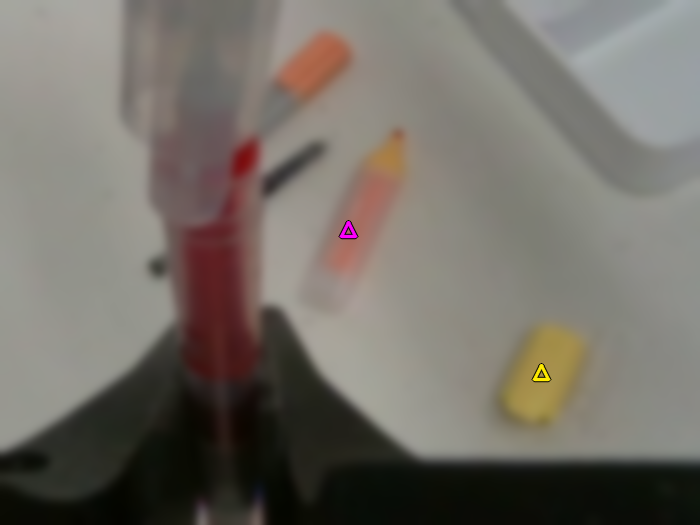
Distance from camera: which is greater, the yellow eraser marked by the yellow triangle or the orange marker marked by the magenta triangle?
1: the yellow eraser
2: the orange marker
2: the orange marker

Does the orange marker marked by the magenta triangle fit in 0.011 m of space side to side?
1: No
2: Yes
1: No

